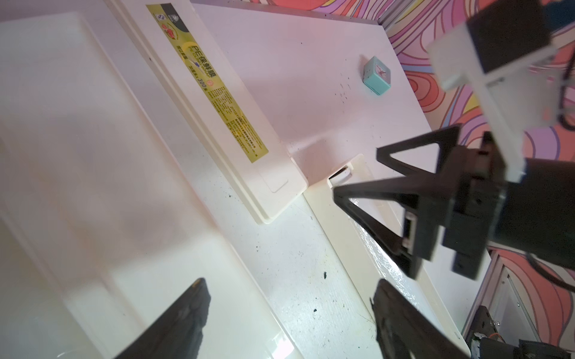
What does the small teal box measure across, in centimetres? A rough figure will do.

About 8cm.

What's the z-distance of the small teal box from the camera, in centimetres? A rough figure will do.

About 45cm from the camera.

